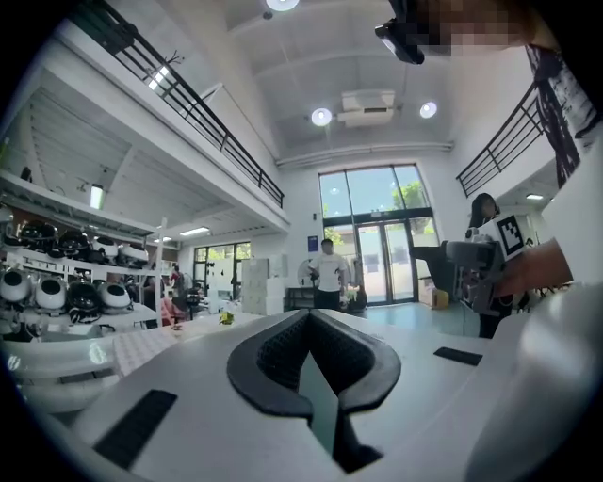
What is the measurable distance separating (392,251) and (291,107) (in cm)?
528.7

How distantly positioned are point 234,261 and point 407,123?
8.210m

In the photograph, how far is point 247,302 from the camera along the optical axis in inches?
152.80

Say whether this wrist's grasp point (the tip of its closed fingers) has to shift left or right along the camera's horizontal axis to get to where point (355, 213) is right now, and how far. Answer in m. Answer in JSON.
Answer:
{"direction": "right", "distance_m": 1.562}

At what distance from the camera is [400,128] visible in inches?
152.26

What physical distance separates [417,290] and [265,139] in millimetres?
6411

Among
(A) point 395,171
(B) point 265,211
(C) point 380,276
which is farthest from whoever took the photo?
(A) point 395,171

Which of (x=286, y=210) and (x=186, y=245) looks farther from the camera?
(x=186, y=245)

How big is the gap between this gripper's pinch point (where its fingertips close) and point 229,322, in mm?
1122

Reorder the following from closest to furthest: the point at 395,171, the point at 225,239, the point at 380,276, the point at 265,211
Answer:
the point at 265,211
the point at 380,276
the point at 395,171
the point at 225,239

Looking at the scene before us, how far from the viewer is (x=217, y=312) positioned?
4338 mm

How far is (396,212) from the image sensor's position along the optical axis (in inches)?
159.62

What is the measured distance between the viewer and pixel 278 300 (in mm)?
3596

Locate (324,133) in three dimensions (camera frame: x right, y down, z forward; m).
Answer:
(0.646, -3.685, 4.306)

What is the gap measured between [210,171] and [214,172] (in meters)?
0.068

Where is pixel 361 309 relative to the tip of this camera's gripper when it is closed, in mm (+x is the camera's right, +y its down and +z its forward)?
(1460, 1826, 3329)

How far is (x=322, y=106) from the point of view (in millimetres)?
3335

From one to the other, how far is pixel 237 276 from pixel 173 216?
9.655 feet

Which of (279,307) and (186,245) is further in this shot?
(186,245)

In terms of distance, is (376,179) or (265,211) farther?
(376,179)

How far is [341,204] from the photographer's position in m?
4.512

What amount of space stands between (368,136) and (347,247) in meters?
3.906

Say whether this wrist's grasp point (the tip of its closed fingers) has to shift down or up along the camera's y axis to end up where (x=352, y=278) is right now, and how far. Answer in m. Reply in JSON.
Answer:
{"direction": "down", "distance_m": 0.966}

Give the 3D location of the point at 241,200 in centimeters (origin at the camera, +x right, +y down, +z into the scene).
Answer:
(-115.5, -69.7, 240.0)

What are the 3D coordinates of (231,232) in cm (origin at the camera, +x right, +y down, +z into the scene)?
(-280.6, -25.1, 501.9)

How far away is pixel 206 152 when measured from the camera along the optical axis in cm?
151.1

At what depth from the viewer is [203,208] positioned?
297.3 cm
